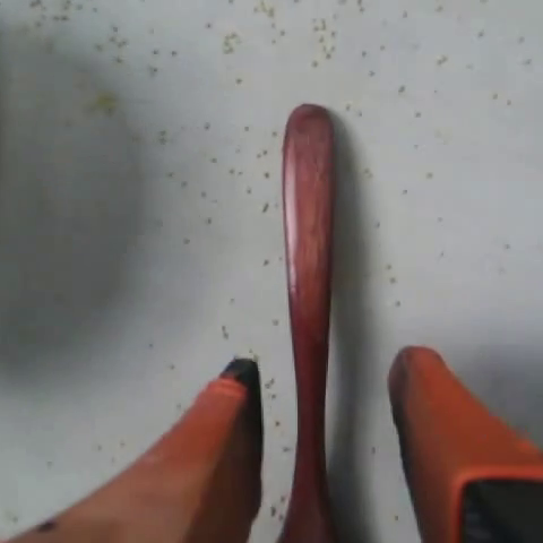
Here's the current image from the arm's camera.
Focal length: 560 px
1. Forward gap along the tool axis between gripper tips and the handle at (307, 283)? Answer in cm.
3.6 cm
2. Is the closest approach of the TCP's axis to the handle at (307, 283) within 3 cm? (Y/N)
Y
